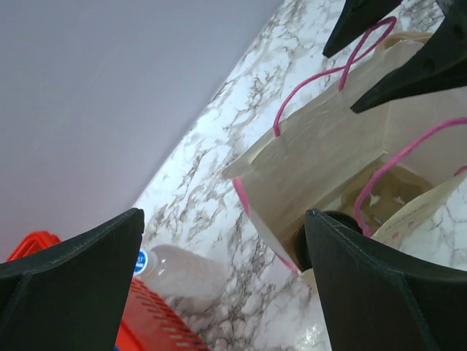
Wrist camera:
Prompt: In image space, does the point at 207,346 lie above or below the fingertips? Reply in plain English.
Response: The point at 207,346 appears below the fingertips in the image.

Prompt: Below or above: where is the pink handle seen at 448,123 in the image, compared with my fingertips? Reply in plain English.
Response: The pink handle seen at 448,123 appears above the fingertips in the image.

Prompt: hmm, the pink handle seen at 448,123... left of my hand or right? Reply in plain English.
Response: The pink handle seen at 448,123 is positioned to the gripper's right.

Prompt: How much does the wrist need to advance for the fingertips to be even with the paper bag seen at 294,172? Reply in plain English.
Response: Along the tool axis, the paper bag seen at 294,172 sits beyond the tool tip by 14.5 cm.

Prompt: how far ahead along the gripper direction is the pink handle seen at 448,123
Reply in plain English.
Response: The gripper's remaining advance to be level with the pink handle seen at 448,123 is 13.2 cm.

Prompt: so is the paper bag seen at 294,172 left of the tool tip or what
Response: no

